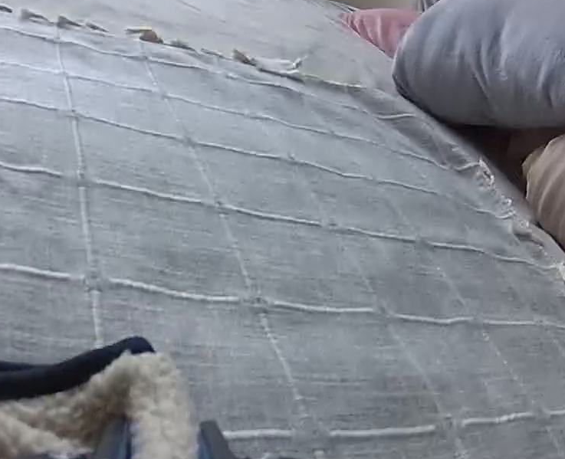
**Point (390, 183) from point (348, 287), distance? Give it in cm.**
Around 15.3 centimetres.

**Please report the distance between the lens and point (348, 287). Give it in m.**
Around 0.264 metres.

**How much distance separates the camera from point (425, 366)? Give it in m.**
Around 0.238 metres.

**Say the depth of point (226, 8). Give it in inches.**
Around 27.7 inches.

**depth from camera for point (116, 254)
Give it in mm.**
Around 209 millimetres.

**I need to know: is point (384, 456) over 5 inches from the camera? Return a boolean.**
True

